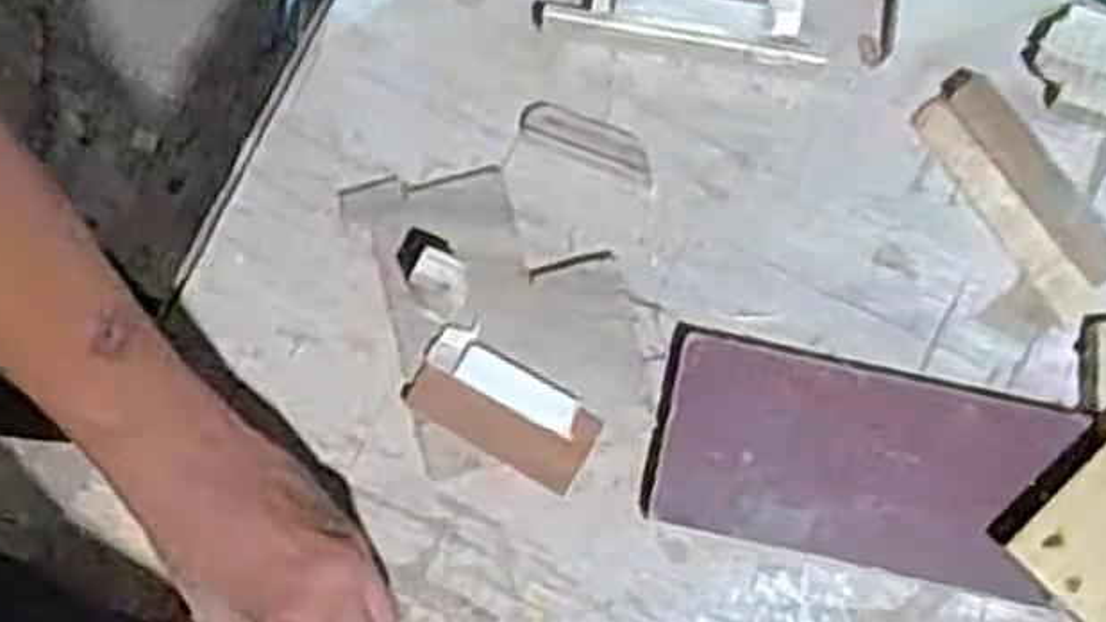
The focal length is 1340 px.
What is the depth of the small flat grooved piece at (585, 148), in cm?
65.6
